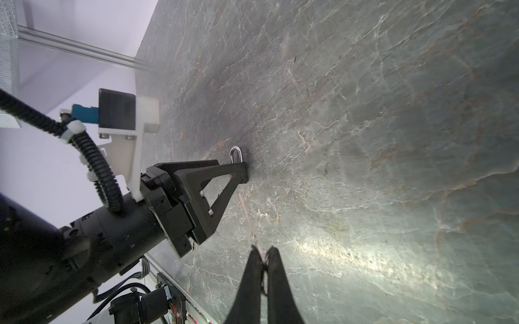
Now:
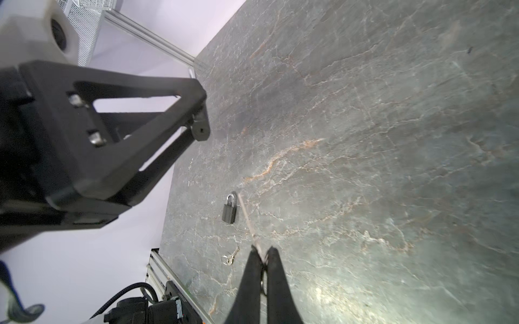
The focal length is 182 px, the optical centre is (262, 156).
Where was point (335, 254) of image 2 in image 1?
[246, 229]
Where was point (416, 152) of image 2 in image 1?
[276, 145]
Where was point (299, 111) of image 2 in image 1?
[212, 115]
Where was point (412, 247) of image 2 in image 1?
[280, 216]
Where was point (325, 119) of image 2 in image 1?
[228, 121]
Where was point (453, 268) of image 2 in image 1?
[298, 227]
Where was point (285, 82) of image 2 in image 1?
[200, 87]
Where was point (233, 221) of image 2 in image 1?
hidden
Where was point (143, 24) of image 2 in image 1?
[65, 35]
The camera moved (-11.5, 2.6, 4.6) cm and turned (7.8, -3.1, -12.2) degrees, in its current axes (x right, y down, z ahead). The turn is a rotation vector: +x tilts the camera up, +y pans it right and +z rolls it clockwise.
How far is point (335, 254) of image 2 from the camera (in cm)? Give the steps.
Same point in image 1: (246, 229)
Lens distortion: small, but non-square pixels can throw off triangulation
Depth ≈ 20.1 cm
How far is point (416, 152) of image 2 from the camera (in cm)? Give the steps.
Same point in image 1: (276, 145)
Lens distortion: small
Corrected for the turn = (276, 145) rotated by (-7.8, 3.1, 12.2) degrees = (285, 174)
Parallax in x = 285 − 416 = -131 px
Pixels from centre = 285 − 262 = 23 px
Depth = (focal length × move right − pixels from centre × move ahead) ÷ parallax = (182 × (-11.5) − 23 × 4.6) ÷ (-131) = (-2093 − 105.8) ÷ (-131) = -2198.8 ÷ (-131) = 16.8 cm
